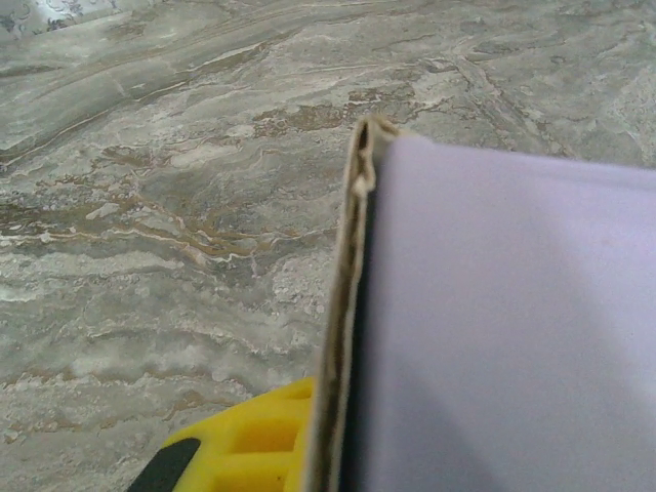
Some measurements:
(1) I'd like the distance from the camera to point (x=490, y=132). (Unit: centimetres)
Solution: Its depth is about 26.7 cm.
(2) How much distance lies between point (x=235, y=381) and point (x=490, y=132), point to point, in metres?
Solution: Around 0.221 m.
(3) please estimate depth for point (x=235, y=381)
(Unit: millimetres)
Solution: The camera is 162 mm from point (x=235, y=381).
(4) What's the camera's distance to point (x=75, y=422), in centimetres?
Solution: Its depth is about 15.0 cm.
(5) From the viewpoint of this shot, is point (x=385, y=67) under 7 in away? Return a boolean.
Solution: false
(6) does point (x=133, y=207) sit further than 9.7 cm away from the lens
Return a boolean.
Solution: true
